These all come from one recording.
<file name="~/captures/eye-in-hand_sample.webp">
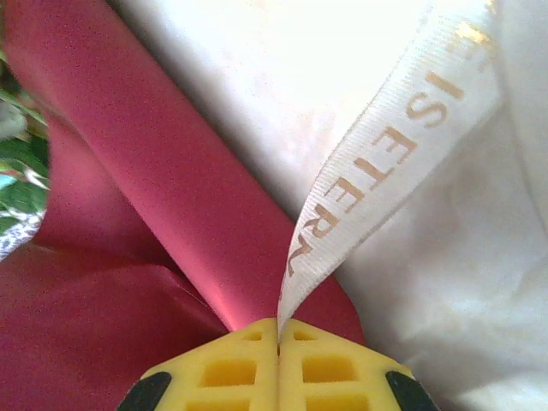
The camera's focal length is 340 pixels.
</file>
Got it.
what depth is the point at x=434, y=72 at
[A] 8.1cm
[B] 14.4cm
A

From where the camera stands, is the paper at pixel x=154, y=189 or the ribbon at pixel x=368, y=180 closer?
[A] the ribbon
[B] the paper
A

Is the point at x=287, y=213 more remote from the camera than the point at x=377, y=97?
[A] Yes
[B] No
A

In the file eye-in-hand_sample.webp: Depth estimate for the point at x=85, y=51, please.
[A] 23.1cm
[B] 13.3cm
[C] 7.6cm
B

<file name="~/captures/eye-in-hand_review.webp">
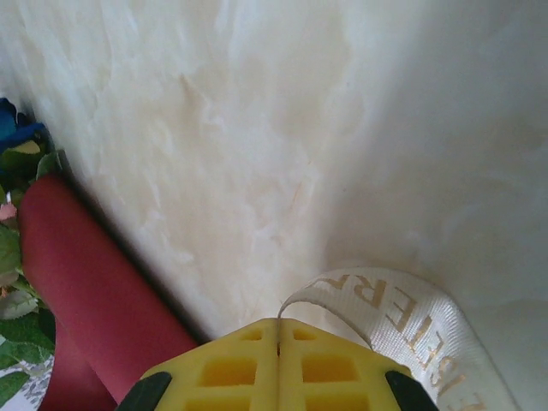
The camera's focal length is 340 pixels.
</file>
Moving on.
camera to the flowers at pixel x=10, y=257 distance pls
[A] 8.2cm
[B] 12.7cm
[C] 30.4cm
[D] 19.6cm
D

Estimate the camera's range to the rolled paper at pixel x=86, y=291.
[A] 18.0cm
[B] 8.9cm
A

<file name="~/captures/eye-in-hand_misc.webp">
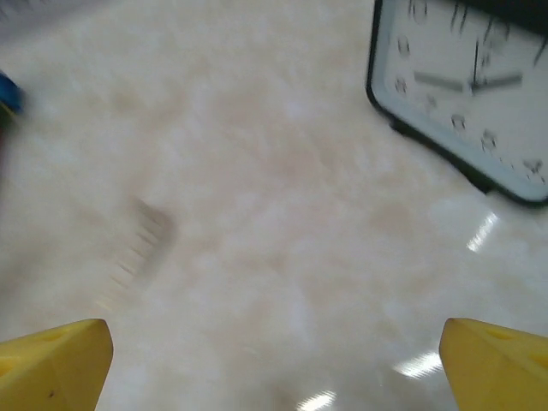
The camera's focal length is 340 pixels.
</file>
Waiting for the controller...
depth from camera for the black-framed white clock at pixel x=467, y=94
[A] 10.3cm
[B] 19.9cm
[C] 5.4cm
B

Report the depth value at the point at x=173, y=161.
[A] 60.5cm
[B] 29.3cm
B

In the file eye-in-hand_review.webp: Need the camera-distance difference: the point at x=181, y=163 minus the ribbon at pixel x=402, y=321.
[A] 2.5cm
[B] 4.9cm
B

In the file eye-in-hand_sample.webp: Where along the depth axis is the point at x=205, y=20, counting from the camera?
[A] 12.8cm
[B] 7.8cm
A

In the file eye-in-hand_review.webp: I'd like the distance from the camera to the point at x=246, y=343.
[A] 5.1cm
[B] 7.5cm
B

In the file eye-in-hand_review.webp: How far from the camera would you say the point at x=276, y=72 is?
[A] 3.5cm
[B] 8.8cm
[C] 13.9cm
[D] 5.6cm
B

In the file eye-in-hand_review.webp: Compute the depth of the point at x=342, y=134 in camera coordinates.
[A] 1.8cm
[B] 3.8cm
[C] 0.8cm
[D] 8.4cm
D

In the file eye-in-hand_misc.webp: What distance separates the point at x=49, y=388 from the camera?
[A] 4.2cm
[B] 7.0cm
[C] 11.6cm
B

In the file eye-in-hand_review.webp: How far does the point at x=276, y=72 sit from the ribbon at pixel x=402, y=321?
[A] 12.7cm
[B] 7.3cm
B

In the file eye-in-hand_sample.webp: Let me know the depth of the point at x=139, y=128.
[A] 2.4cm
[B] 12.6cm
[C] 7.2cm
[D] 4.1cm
B

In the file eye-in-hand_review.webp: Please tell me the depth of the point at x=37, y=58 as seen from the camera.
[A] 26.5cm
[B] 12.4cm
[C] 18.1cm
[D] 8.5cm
C

